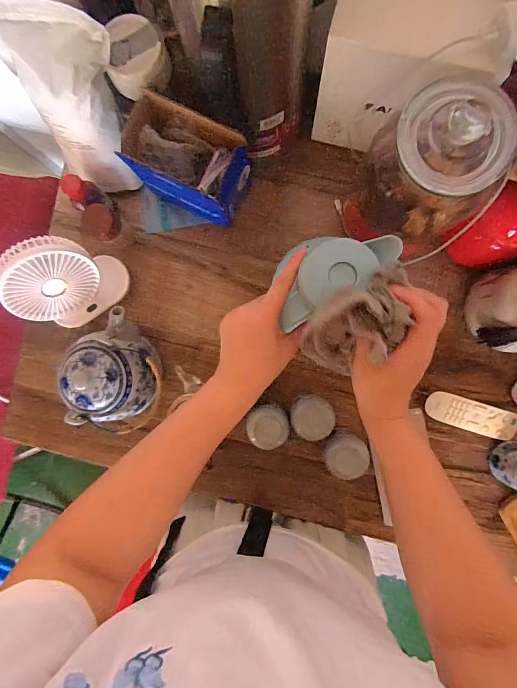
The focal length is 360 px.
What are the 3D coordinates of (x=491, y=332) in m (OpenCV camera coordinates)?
(0.317, -0.016, 0.494)

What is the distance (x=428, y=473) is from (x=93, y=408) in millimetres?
425

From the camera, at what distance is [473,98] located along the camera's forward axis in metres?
0.348

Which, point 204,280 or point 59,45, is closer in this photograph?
point 59,45

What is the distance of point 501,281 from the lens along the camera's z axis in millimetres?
489

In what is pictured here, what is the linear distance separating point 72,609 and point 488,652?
0.327 m

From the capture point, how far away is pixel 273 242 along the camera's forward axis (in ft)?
1.999

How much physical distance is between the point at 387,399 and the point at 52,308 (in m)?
0.459

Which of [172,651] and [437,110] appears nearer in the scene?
[172,651]

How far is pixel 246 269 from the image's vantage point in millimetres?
604

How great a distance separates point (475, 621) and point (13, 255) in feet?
1.996

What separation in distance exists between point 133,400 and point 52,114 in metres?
0.400

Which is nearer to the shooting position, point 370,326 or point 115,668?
point 115,668

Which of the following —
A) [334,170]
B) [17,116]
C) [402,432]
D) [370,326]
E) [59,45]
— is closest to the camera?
[370,326]

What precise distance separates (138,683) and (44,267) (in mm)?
435

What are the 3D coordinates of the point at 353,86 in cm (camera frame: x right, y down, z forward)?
(12.0, -32.6, 45.7)

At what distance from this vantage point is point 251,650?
0.234 meters

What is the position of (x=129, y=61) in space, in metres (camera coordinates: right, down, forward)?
(-0.160, -0.351, 0.450)

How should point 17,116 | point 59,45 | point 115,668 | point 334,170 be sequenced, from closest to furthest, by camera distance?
point 115,668
point 59,45
point 334,170
point 17,116

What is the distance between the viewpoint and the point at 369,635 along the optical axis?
0.932ft

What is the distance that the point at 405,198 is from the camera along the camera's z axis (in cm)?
46.3

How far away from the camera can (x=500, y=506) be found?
0.570m

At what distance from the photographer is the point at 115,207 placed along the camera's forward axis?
57.7 centimetres
